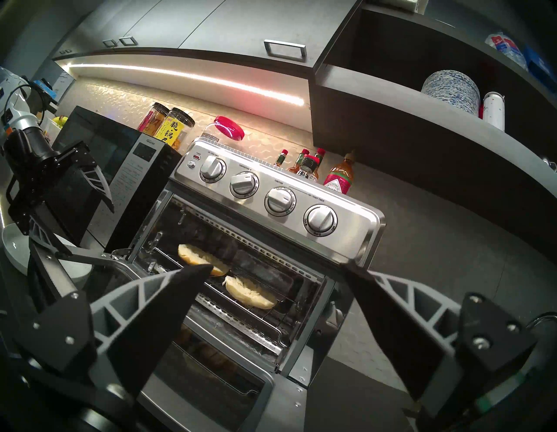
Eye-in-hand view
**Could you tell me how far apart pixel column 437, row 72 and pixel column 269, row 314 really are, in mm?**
Around 763mm

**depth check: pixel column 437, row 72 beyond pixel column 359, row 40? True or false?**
False

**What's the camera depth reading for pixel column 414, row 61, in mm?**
Around 605mm

